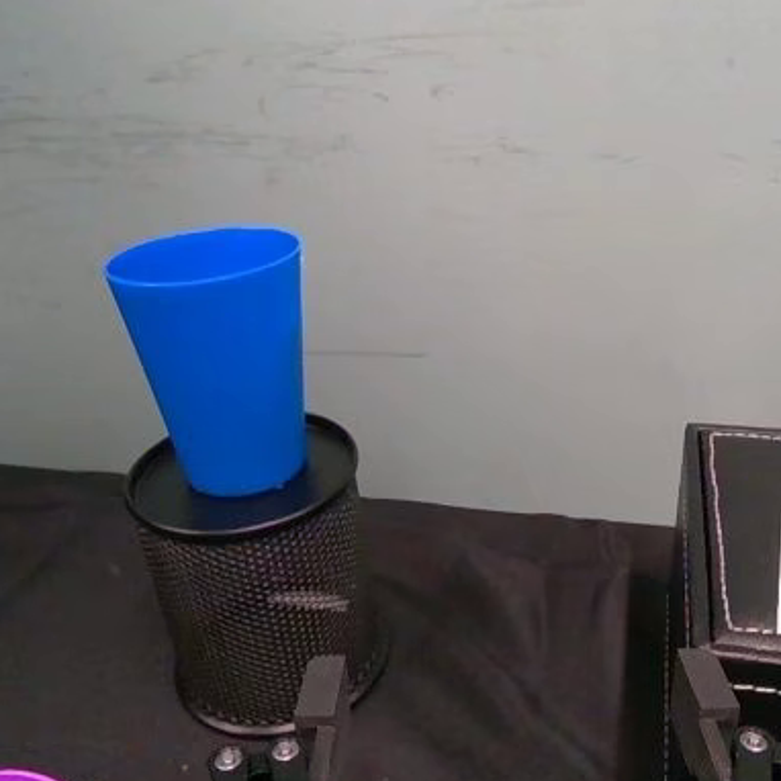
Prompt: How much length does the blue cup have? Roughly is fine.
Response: About 4 inches.

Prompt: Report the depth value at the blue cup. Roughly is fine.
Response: About 9 inches.

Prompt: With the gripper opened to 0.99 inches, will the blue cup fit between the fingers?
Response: Nope.

